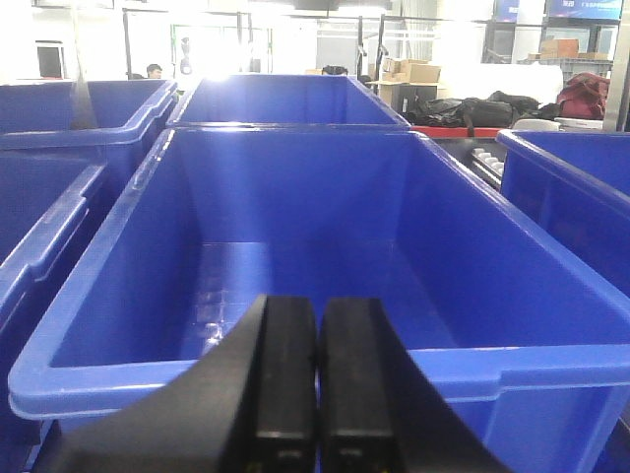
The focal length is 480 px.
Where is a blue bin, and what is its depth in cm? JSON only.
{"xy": [248, 99], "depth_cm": 108.8}
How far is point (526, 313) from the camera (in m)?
0.398
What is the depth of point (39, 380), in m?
0.236
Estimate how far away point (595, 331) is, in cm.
32.4
